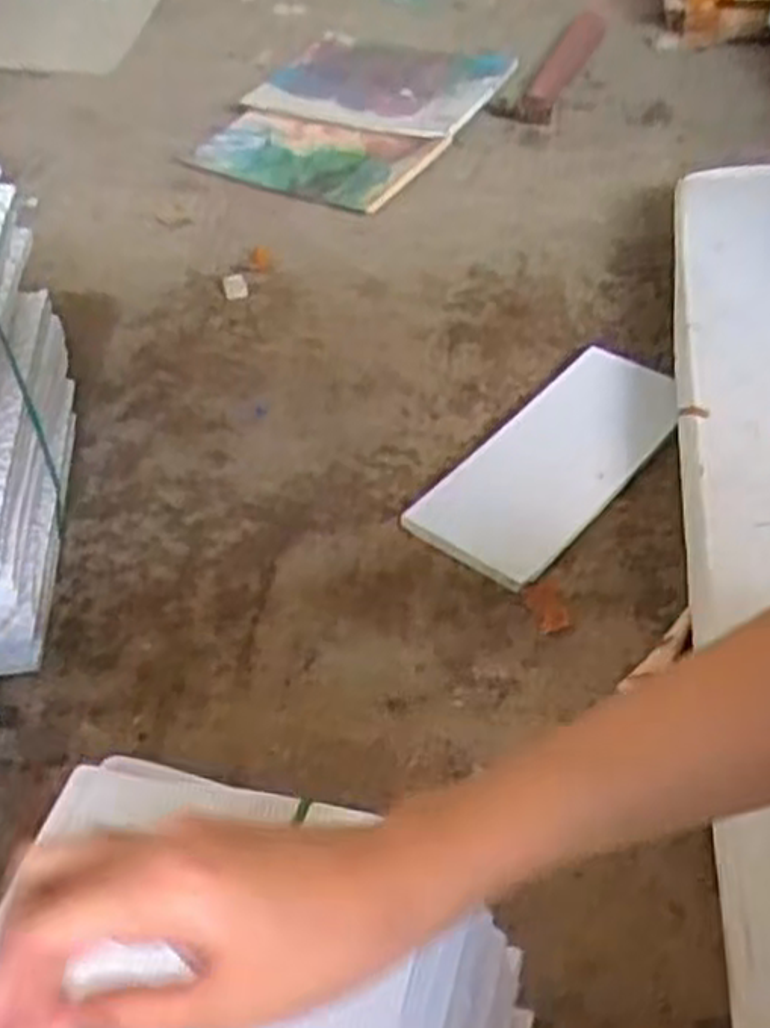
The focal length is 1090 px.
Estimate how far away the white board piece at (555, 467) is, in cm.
89.2
